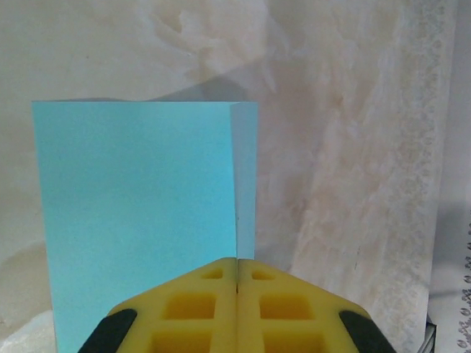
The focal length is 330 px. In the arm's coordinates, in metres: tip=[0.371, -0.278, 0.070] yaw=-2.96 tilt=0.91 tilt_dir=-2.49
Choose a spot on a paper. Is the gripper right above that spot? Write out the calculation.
Paper: pixel (144, 203)
Spot straight below the gripper: (152, 242)
Error right in the picture ≈ -0.002 m
Error up in the picture ≈ 0.016 m
Picture right, in the arm's axes = (cos(yaw), sin(yaw)) = (cos(-2.96), sin(-2.96)) = (-0.984, -0.181)
Picture up, in the arm's axes = (-sin(yaw), cos(yaw)) = (0.181, -0.984)
Move = error right * picture right + error up * picture up = -0.002 * (-0.984, -0.181) + 0.016 * (0.181, -0.984) = (0.005, -0.015) m
New position = tip + move = (0.371, -0.278) + (0.005, -0.015) = (0.376, -0.293) m
Distance to move = sqrt(0.005^2 + (-0.015)^2) = 0.016 m
Lined up (within 0.02 m)? 0.016 < 0.02, so yes
